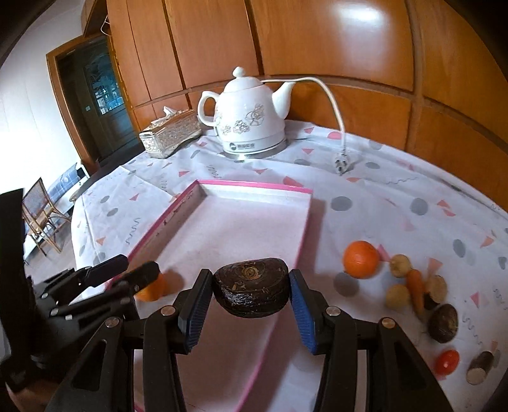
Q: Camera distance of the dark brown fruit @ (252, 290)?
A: 100mm.
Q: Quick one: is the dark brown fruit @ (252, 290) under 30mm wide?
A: No.
